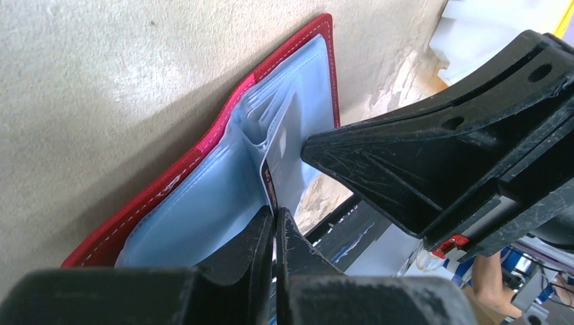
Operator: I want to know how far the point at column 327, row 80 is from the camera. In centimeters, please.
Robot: The point at column 327, row 80 sits 16.7 cm from the camera.
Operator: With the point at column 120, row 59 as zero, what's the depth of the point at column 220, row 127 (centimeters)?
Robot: The depth gap between the point at column 120, row 59 and the farther point at column 220, row 127 is 3.1 cm.
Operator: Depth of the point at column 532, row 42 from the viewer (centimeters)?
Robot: Seen from the camera, the point at column 532, row 42 lies at a depth of 12.2 cm.
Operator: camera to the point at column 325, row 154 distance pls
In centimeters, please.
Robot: The camera sees the point at column 325, row 154 at a depth of 16.4 cm.
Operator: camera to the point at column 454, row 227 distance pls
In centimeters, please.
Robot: The distance between the lens and the point at column 454, row 227 is 13.6 cm.
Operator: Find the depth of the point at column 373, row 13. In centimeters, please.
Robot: The point at column 373, row 13 lies at roughly 19.0 cm from the camera.
